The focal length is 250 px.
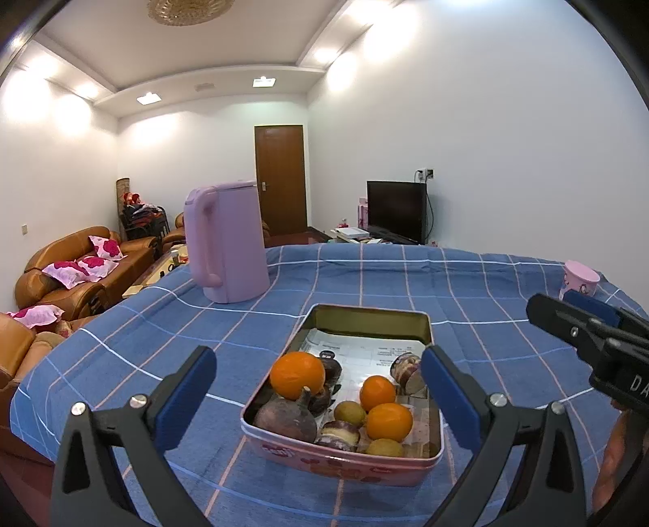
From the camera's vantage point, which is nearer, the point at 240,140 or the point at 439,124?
the point at 439,124

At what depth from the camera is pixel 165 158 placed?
330.1cm

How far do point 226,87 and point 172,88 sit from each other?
3.022 ft

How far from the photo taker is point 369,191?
2.138 meters

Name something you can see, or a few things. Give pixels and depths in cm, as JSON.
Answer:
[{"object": "pink rectangular tin", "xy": [340, 462], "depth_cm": 13.2}, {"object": "TV", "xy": [395, 211], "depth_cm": 185.2}, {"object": "largest", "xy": [297, 374], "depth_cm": 18.5}, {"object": "pink kettle", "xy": [225, 241], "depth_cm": 39.8}, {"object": "cut mangosteen", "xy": [407, 371], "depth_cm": 21.6}]

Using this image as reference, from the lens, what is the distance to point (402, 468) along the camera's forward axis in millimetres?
119

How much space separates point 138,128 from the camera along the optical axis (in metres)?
2.907

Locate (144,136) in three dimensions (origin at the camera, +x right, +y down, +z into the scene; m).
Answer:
(-3.022, -2.458, 3.004)

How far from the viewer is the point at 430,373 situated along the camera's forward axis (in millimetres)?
95

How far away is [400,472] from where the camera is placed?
0.121 metres

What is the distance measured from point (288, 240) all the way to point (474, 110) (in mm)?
3459

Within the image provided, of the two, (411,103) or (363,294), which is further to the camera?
(411,103)

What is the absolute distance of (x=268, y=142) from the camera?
12.640 feet

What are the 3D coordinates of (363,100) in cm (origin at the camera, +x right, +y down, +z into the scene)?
(48.8, -189.0, 213.1)

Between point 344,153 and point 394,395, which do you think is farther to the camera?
point 344,153

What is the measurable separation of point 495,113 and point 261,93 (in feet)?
13.189

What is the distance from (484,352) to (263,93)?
4820 millimetres

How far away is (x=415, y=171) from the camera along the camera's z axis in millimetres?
1728
